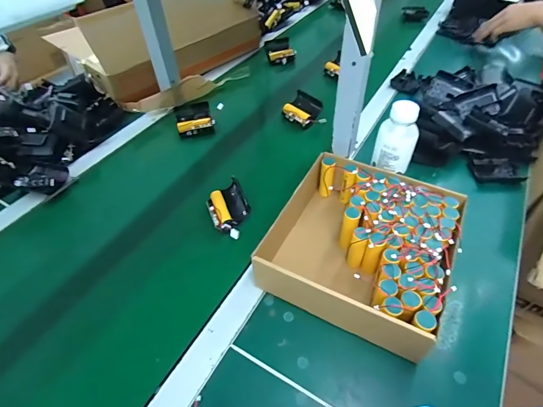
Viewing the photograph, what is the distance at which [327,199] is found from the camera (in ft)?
1.900

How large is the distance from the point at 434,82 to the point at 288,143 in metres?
0.340

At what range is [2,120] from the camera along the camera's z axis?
668 mm

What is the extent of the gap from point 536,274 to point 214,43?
95.7 cm

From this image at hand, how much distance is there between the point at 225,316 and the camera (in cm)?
45.2

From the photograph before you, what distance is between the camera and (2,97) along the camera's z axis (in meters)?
0.767

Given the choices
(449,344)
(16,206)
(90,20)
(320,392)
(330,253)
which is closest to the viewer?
(320,392)

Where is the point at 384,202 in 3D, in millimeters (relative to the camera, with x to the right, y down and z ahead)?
(161, -1, 476)

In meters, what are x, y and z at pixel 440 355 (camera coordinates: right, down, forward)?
(0.217, 0.195, 0.431)

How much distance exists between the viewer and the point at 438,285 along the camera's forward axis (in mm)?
388

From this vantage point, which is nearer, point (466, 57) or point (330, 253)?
point (330, 253)

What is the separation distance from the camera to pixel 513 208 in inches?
22.17

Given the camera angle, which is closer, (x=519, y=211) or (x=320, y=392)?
(x=320, y=392)

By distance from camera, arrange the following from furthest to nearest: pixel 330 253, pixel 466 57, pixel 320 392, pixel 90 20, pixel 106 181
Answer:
pixel 466 57
pixel 106 181
pixel 90 20
pixel 330 253
pixel 320 392

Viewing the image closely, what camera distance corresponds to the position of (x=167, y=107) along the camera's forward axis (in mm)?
800

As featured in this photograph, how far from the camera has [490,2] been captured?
41.99 inches

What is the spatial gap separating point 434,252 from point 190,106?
1.917 feet

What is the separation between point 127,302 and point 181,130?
0.378 m

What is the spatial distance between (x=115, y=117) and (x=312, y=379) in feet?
2.212

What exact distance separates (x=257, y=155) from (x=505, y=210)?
1.608 ft

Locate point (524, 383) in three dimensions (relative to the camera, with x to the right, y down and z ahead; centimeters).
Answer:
(57.8, 41.2, 76.6)

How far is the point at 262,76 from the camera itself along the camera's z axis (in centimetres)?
103.4

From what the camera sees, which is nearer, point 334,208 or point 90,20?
point 334,208
